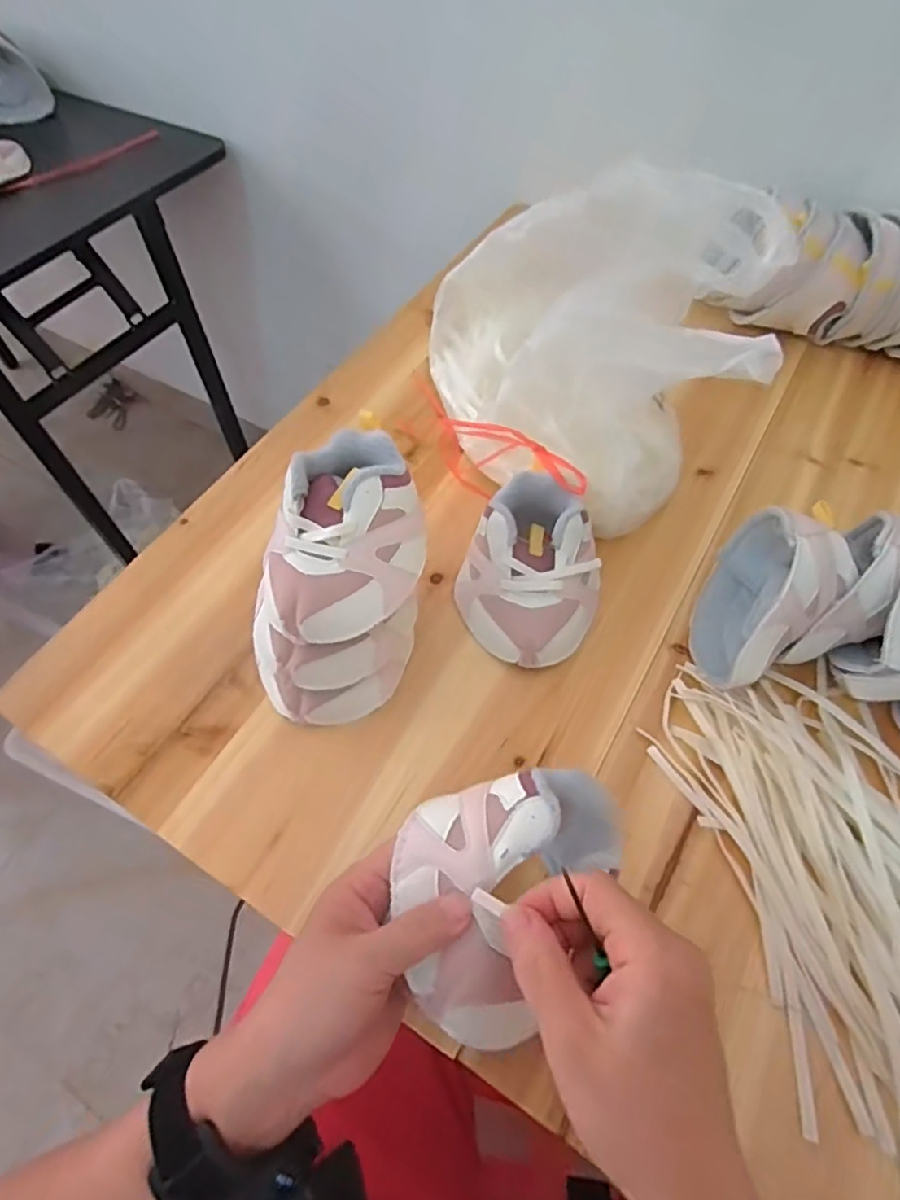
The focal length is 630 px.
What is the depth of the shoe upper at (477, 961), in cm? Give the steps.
Opposite edges: (505, 775), (503, 1051)
True size ≈ 13.5 cm
Apparent size = √((505 − 503)² + (1051 − 775)²) = 276 px
Depth = focal length × true size ÷ apparent size = 630 × 13.5 ÷ 276 = 30.8 cm
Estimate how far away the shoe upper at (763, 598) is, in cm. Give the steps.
Opposite edges: (842, 536), (702, 676)
True size ≈ 13.3 cm
Apparent size = √((842 − 702)² + (676 − 536)²) = 198 px
Depth = focal length × true size ÷ apparent size = 630 × 13.3 ÷ 198 = 42.3 cm
